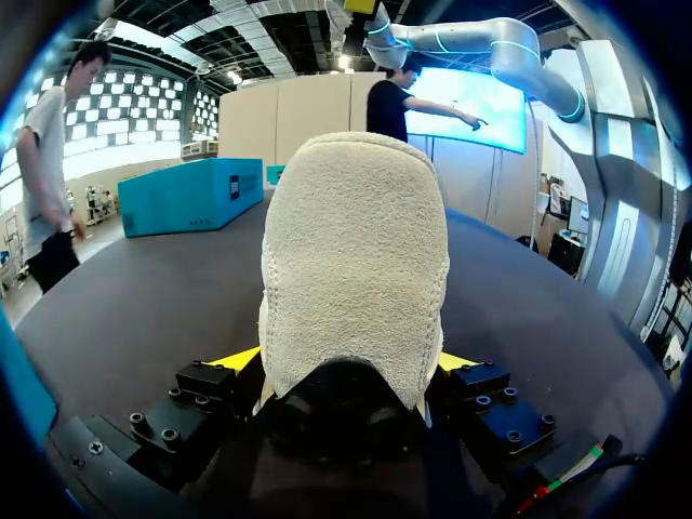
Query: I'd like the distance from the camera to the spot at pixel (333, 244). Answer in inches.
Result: In camera coordinates, the spot at pixel (333, 244) has a depth of 3 inches.
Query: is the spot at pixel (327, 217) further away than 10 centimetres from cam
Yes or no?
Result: No
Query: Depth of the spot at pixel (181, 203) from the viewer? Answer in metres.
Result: Looking through the camera, the spot at pixel (181, 203) is about 0.36 metres away.
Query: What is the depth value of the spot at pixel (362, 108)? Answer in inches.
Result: In this image, the depth of the spot at pixel (362, 108) is roughly 72 inches.
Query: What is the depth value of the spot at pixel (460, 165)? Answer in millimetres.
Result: The z-distance from the camera to the spot at pixel (460, 165) is 1973 millimetres.
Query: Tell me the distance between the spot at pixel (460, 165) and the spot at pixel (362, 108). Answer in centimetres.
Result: The estimated distance from the spot at pixel (362, 108) to the spot at pixel (460, 165) is 113 centimetres.
